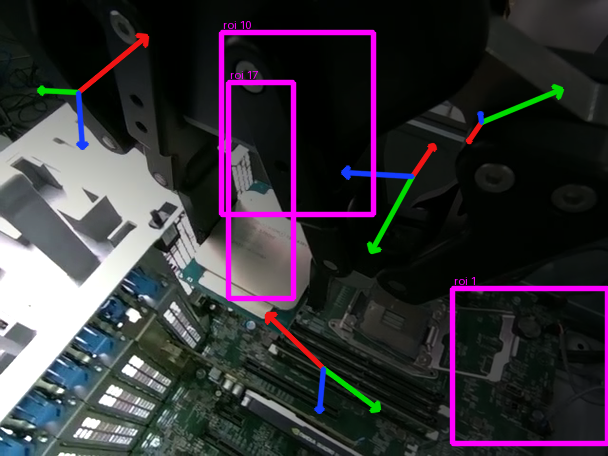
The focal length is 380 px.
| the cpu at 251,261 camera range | 14.4 cm |
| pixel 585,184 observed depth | 5.9 cm |
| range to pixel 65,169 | 46.8 cm |
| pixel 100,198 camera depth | 38.7 cm |
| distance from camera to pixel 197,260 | 14.7 cm |
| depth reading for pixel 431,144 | 27.9 cm |
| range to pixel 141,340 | 23.3 cm |
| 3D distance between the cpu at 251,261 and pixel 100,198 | 31.3 cm |
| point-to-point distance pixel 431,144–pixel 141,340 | 24.1 cm |
